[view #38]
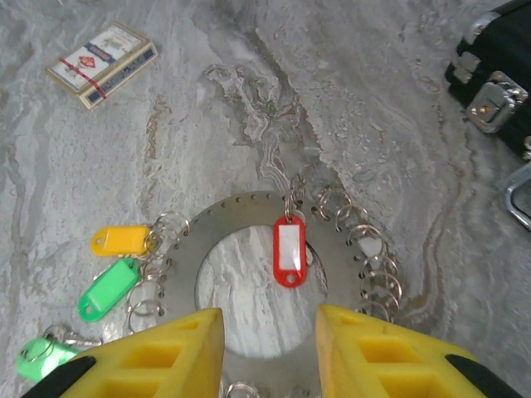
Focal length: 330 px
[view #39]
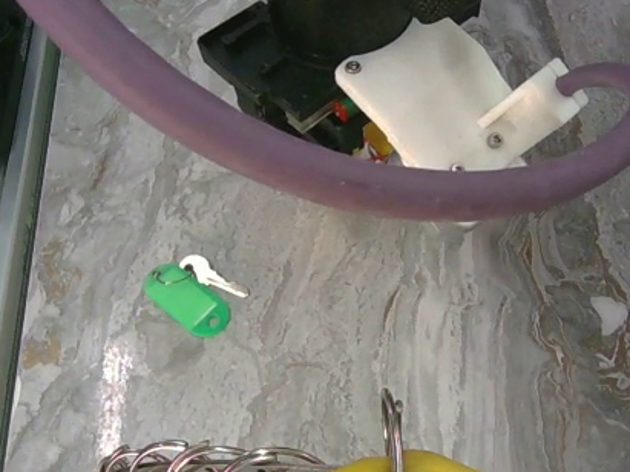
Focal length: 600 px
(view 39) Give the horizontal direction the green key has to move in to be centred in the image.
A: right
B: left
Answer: A
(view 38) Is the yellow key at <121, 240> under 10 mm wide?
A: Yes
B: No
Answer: B
